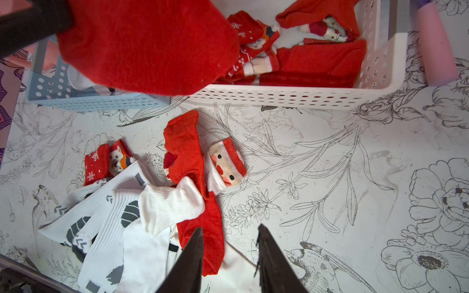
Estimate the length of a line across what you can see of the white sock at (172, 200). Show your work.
Actual size ≈ 10.6 cm
Opposite edges: (140, 215), (197, 189)
Size in pixels = √((197 − 140)² + (215 − 189)²) = 63 px
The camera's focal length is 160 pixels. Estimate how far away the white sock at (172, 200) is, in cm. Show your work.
Distance from the camera = focal length × actual size ÷ size in pixels = 160 × 10.6 ÷ 63 = 26.9 cm
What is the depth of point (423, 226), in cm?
21.5
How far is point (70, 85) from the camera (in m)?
0.394
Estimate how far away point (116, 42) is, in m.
0.099
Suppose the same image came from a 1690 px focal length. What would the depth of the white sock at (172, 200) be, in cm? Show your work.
Distance from the camera = focal length × actual size ÷ size in pixels = 1690 × 10.6 ÷ 63 = 284.3 cm
